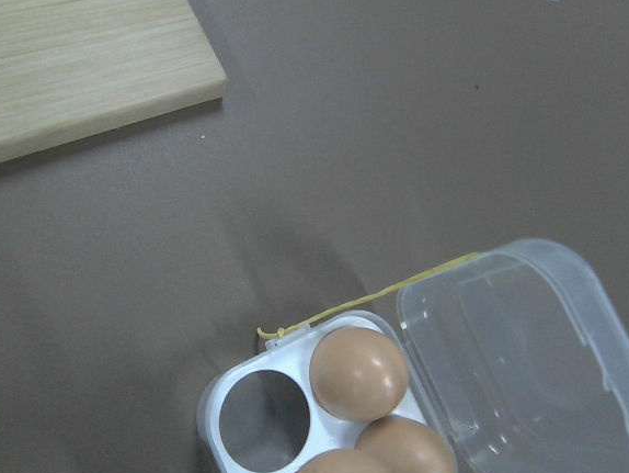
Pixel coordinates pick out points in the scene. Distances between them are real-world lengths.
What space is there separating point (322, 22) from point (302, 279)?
176 mm

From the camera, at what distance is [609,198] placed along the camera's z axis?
0.401 metres

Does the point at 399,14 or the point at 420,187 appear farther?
the point at 399,14

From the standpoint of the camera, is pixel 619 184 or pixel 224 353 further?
pixel 619 184

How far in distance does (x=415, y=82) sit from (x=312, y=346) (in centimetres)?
21.0

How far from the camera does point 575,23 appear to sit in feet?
1.479

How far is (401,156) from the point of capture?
13.12 inches

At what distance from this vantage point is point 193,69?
274mm

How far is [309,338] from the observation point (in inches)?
9.35

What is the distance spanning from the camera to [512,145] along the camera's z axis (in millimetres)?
376

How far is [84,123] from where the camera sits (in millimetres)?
245

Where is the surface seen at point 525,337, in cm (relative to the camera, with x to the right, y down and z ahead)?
(9.0, 4.3, 22.0)

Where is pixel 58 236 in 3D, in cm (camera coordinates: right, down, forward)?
(-12.1, 0.0, 23.9)

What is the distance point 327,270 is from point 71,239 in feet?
0.437

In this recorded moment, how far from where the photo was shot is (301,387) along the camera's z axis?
0.762 ft

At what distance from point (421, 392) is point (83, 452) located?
157 mm

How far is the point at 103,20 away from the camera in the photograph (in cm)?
26.2

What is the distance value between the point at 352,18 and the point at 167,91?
153mm

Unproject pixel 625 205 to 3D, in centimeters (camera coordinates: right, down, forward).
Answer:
(24.4, -2.4, 40.6)

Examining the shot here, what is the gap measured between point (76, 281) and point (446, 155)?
9.56 inches

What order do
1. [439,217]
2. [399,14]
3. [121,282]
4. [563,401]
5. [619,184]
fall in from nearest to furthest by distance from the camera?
[563,401] → [121,282] → [439,217] → [399,14] → [619,184]

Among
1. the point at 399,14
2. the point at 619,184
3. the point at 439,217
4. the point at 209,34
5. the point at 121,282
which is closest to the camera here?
the point at 121,282

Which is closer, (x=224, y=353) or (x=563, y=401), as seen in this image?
(x=563, y=401)
